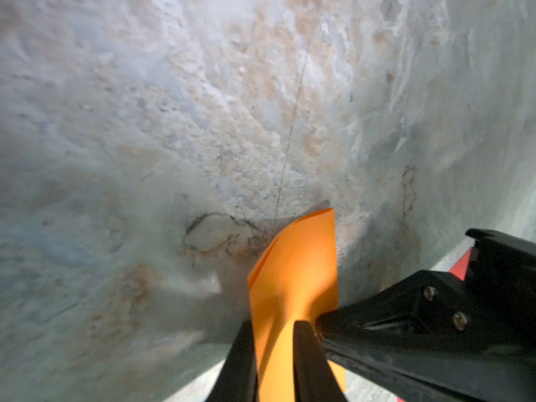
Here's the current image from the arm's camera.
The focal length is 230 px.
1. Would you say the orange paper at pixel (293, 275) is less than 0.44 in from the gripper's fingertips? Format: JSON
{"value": false}
